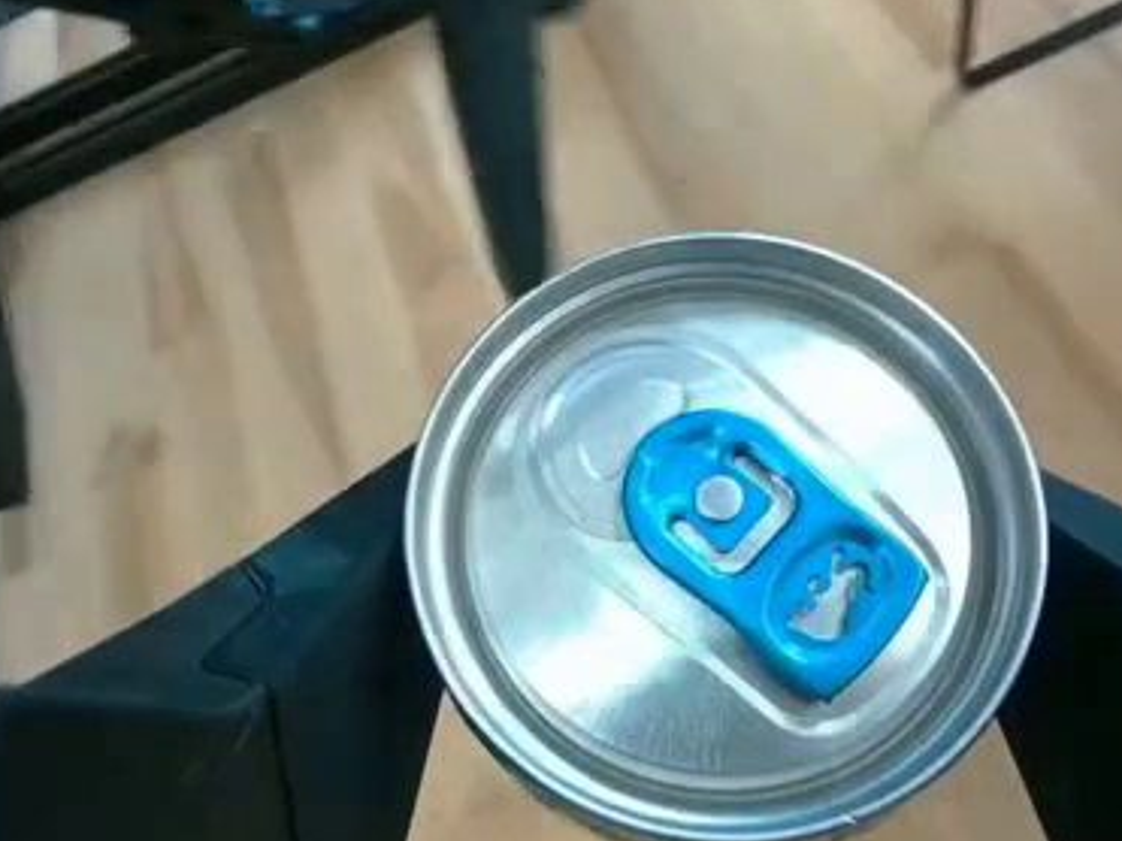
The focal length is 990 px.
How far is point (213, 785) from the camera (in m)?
0.053
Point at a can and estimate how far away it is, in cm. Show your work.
Location: (730, 524)
Endpoints: (458, 706), (991, 378)
Apparent size = sqrt((991 - 458)**2 + (706 - 378)**2) = 626 px
True size ~ 5.1 cm
Distance from the camera = focal length * true size / apparent size = 990 * 5.1 / 626 = 8.1 cm
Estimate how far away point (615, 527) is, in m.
0.081
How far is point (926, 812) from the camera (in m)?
0.331
